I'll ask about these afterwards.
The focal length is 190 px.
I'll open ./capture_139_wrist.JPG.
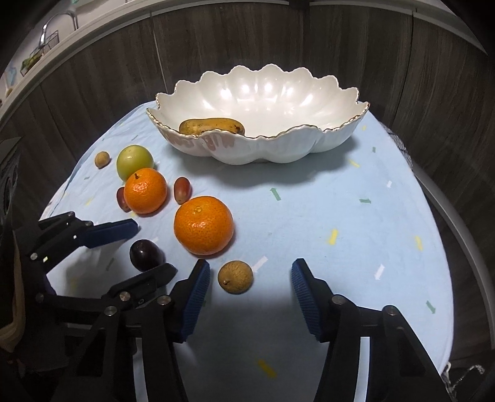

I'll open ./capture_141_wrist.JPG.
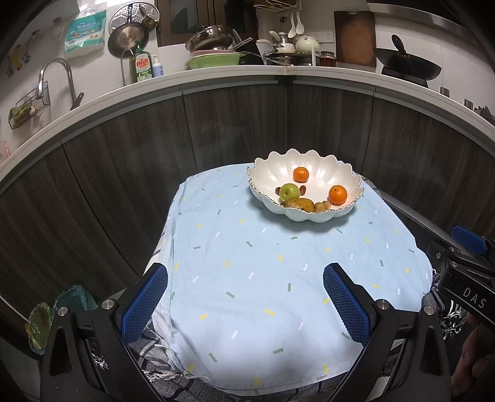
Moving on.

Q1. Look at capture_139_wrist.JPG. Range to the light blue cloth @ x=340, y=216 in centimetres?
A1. approximately 15.4 cm

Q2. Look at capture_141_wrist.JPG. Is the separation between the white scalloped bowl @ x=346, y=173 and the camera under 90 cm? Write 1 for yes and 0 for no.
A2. 1

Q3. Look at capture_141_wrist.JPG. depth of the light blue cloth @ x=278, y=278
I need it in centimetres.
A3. approximately 29.8 cm

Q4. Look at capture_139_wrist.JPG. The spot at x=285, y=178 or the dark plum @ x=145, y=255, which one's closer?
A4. the dark plum @ x=145, y=255

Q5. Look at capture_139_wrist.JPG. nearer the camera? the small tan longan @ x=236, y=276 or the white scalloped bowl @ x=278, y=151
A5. the small tan longan

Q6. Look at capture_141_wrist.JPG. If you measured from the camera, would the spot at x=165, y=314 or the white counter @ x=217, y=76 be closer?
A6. the spot at x=165, y=314

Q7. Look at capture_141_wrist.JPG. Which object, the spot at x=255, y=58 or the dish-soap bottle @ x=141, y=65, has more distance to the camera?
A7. the spot at x=255, y=58

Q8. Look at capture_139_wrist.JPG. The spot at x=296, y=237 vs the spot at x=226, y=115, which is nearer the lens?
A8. the spot at x=296, y=237

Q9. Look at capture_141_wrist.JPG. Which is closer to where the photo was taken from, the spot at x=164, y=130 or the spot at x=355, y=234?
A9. the spot at x=355, y=234

